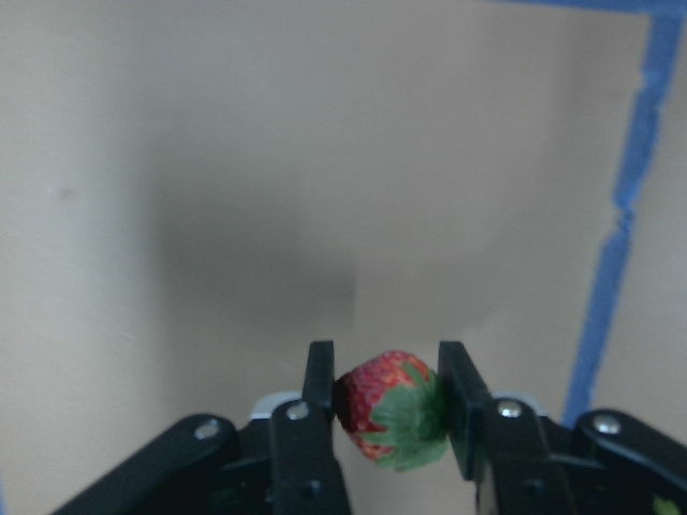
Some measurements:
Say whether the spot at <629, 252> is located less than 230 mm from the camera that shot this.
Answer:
yes
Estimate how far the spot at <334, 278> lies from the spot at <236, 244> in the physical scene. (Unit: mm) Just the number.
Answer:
38
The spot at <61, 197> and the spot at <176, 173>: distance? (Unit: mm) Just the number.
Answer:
44
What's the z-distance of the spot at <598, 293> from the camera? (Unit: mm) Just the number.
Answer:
181
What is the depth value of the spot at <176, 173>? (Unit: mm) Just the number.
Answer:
175
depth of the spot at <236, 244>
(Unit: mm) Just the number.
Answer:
182
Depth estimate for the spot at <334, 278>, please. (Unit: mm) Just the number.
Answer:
184
